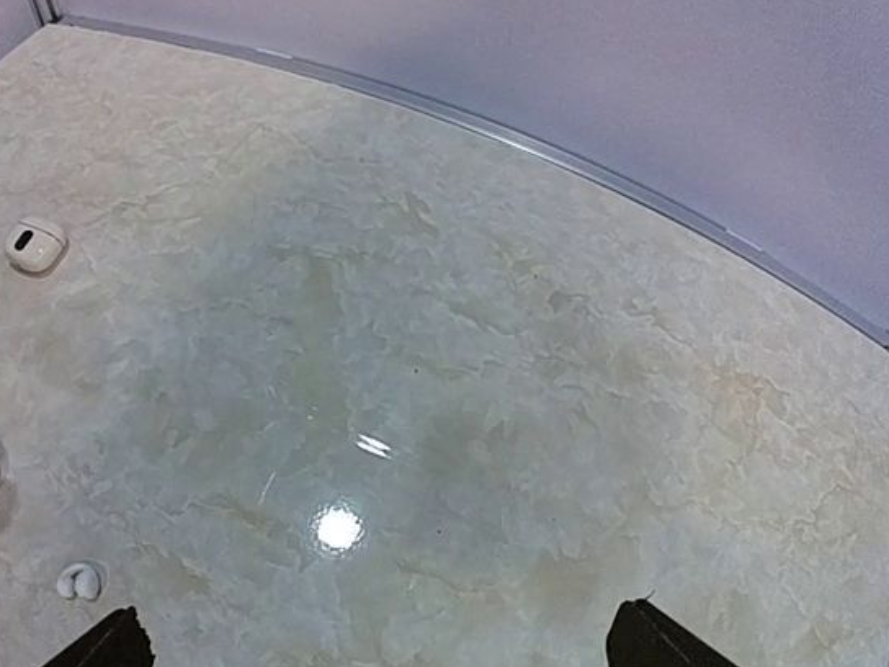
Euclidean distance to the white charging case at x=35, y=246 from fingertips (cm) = 41
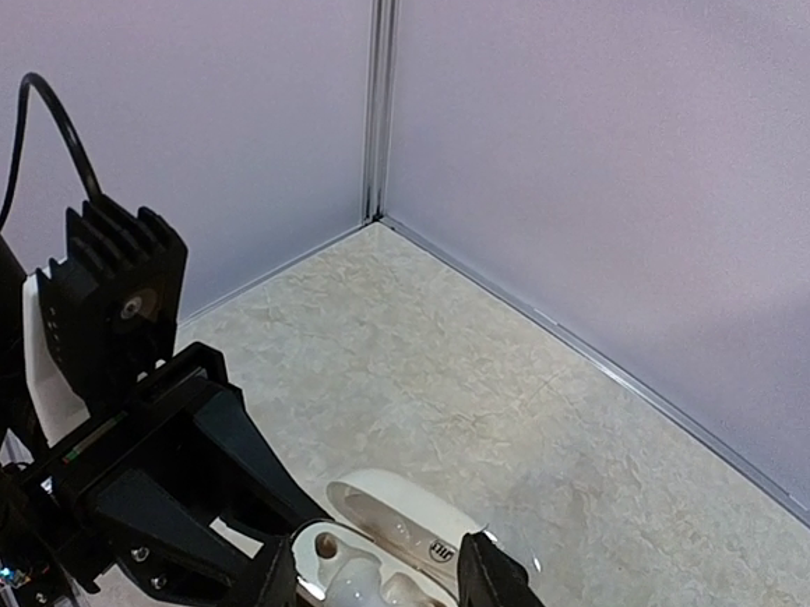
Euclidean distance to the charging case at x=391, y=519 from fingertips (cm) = 3
